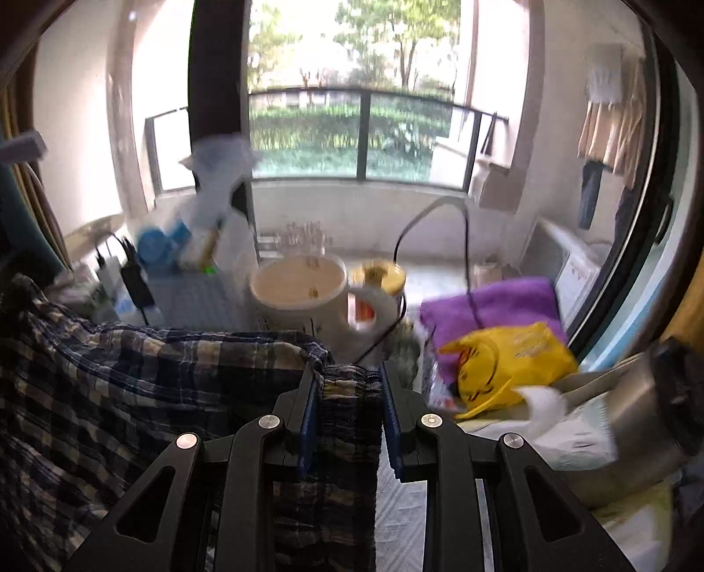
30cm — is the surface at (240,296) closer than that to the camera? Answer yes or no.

Yes

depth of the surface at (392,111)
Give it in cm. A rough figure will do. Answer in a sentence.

The surface at (392,111) lies at roughly 139cm from the camera.

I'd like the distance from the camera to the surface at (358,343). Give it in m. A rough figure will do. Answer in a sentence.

The surface at (358,343) sits 0.27m from the camera.

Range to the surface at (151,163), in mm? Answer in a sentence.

The camera is separated from the surface at (151,163) by 1377mm.

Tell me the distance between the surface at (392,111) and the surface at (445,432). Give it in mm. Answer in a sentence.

A string stretched from the surface at (392,111) to the surface at (445,432) would measure 1831mm.

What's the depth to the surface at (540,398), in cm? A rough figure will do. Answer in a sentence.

Looking through the camera, the surface at (540,398) is about 14cm away.

